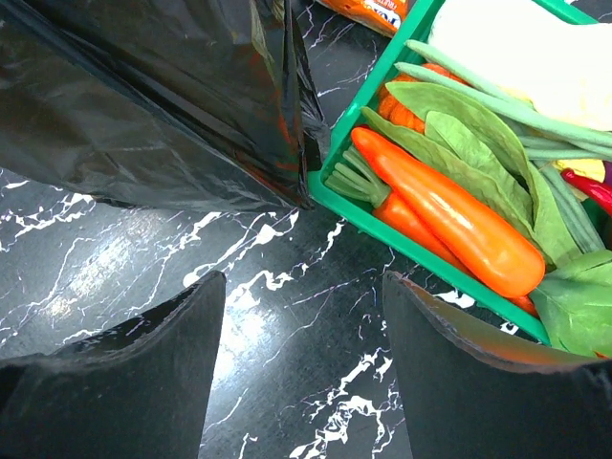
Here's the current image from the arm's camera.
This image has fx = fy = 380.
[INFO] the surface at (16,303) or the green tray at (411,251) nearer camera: the green tray at (411,251)
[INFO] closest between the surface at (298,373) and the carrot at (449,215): the carrot at (449,215)
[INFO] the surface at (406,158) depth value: 10.9in
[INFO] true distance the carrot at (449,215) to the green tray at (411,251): 1.5in
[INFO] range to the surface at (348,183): 12.3in
